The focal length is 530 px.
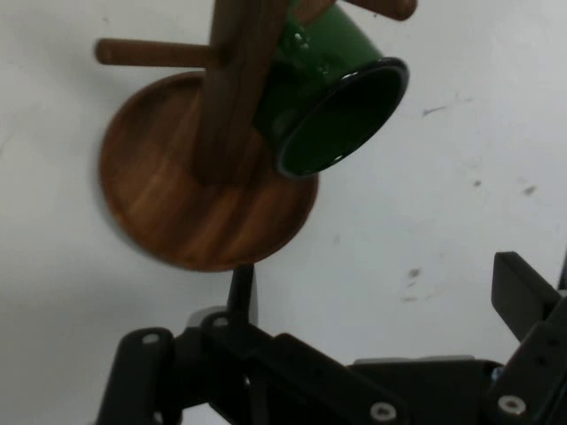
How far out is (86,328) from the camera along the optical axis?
1.009ft

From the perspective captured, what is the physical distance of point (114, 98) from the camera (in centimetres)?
36.4

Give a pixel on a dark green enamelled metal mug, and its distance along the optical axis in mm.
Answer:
[332, 106], 324 mm

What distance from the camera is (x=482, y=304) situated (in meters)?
0.398

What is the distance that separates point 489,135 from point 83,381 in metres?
0.369

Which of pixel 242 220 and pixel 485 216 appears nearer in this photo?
pixel 242 220

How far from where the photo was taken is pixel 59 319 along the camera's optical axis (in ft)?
1.003

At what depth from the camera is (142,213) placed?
33.2 centimetres

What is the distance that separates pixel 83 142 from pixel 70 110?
2.6cm

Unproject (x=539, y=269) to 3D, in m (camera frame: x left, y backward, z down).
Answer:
(-0.202, -0.428, 0.046)

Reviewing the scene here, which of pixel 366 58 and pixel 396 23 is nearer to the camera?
pixel 366 58

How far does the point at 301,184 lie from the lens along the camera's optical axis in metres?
0.371

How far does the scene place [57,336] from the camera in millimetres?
302

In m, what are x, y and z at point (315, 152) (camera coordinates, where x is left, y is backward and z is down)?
(-0.019, -0.326, -0.036)

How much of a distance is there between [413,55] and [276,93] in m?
0.254

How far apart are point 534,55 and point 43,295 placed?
0.479 meters

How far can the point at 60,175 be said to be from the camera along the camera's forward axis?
33.4cm

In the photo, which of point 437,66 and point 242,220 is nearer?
point 242,220
